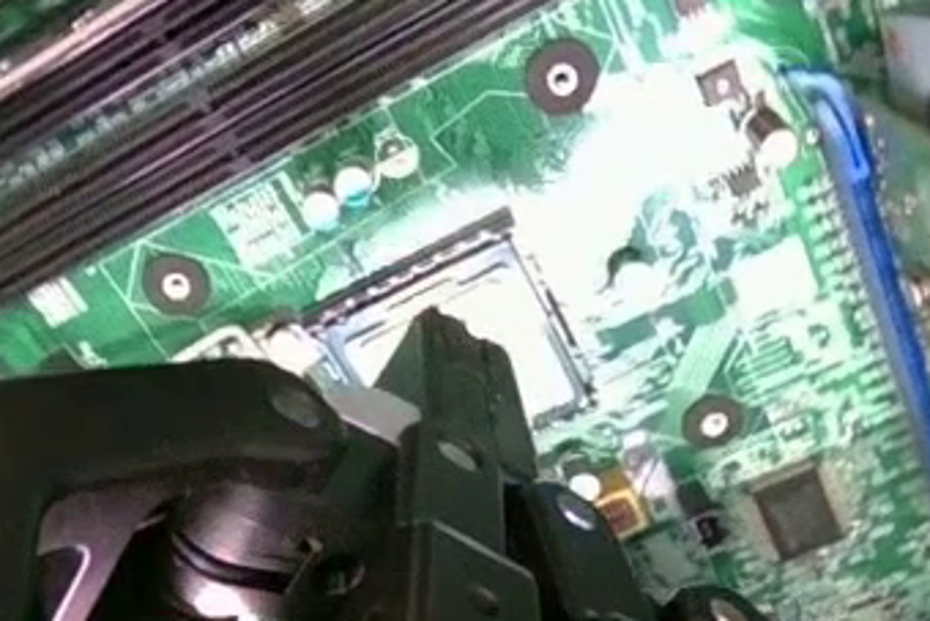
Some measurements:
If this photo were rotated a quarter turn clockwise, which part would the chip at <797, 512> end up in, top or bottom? bottom
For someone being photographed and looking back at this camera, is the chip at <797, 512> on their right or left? left
